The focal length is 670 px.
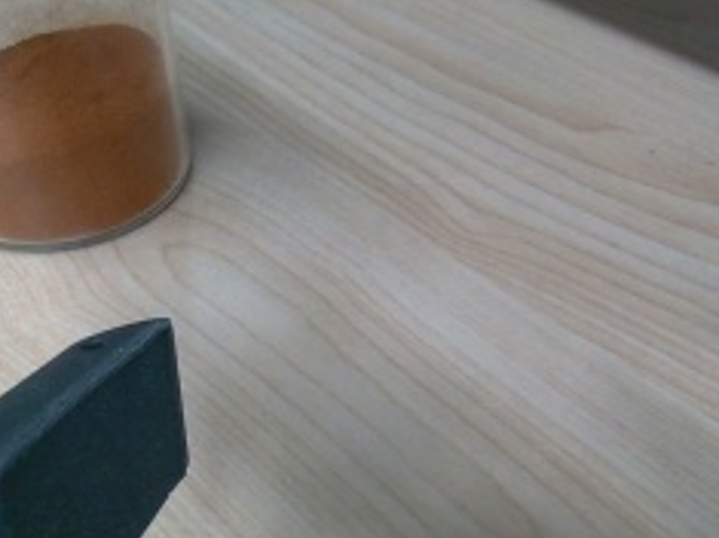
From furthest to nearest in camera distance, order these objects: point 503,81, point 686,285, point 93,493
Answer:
point 503,81 > point 686,285 > point 93,493

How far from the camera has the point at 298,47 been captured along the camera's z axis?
257 mm

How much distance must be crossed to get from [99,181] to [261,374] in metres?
0.08

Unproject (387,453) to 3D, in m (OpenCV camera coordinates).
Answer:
(0.006, 0.041, 0.145)

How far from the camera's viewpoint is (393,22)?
0.901 ft

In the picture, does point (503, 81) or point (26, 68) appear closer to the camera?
point (26, 68)

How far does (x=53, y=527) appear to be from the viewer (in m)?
0.07

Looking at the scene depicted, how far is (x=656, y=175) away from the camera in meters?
0.22

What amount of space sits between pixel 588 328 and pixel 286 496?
0.295ft

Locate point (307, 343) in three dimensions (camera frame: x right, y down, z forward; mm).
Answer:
(-12, 18, 160)

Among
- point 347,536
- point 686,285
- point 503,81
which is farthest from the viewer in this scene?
point 503,81

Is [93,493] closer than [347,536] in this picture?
Yes

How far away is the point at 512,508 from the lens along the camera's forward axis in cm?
13.9

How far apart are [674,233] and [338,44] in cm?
14.3

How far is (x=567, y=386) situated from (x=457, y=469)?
3.7 cm

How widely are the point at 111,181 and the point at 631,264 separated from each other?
0.15m

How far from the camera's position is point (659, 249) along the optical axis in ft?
0.64

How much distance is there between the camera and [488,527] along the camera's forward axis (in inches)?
5.34

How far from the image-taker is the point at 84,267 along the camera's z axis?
0.580 feet

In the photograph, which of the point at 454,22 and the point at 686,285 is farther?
the point at 454,22

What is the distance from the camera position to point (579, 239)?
195 mm

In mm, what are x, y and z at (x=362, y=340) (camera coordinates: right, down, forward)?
(1, 18, 162)

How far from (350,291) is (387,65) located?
0.12 m
